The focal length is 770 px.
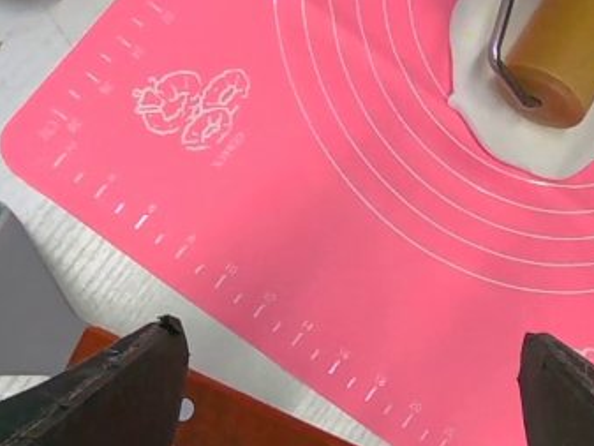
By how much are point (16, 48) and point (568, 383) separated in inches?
10.39

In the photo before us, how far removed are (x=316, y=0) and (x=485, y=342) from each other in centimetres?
16.4

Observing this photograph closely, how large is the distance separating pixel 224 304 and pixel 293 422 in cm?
9.0

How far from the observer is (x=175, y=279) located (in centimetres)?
30.8

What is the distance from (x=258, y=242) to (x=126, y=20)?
0.337ft

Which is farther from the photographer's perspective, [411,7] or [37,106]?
[411,7]

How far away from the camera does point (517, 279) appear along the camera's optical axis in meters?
0.33

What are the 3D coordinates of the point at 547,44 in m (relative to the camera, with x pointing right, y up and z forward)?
(0.101, 0.072, 0.302)

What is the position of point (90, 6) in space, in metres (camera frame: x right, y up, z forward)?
(-0.080, 0.085, 0.314)

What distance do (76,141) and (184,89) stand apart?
47 mm

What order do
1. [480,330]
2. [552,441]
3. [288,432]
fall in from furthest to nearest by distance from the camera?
[480,330] → [288,432] → [552,441]

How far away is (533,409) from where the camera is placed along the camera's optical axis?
5.24 inches

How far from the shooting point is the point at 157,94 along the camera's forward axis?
1.032 ft

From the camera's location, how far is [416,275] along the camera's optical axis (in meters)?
0.32

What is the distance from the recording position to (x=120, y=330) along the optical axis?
0.992 feet

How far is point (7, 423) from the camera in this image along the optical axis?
0.319 feet

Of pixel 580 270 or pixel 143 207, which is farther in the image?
pixel 580 270

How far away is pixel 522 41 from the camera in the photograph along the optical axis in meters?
0.31

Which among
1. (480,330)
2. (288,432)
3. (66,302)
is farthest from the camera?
(480,330)

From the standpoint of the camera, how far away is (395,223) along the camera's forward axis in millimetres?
324

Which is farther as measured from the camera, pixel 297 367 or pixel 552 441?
pixel 297 367

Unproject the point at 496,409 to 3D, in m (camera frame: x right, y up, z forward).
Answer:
(0.087, -0.081, 0.322)

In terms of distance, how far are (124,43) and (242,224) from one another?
0.09 meters
